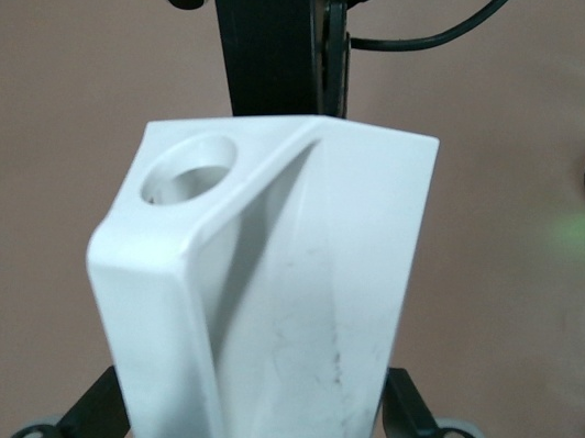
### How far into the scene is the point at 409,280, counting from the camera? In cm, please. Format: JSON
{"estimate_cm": 59}

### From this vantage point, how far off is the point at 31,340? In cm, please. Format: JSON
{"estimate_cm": 52}

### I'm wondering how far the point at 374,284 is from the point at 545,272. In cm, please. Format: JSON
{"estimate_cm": 60}

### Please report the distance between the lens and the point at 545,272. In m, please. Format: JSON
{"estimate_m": 0.62}

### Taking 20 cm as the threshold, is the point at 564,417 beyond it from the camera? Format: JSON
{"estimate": true}

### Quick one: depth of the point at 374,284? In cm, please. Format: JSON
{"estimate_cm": 13}

